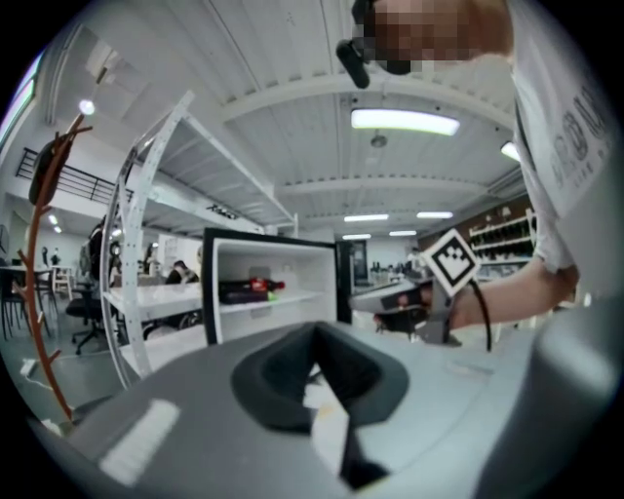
Query: Judging from the image, how far is the surface at column 331, row 193 from the surface at column 335, row 249 (m)? Use a full sentence.
Result: The distance from the surface at column 331, row 193 to the surface at column 335, row 249 is 3.13 m.
Query: Judging from the image, how far is the surface at column 399, row 171 from the surface at column 282, row 198 (m)? Use a full sentence.
Result: The distance from the surface at column 399, row 171 to the surface at column 282, row 198 is 2.67 m.
Query: Judging from the image, how far is the surface at column 434, row 332 from the surface at column 192, row 145 (m)? Use a full sentence.
Result: The distance from the surface at column 434, row 332 to the surface at column 192, row 145 is 1.17 m.
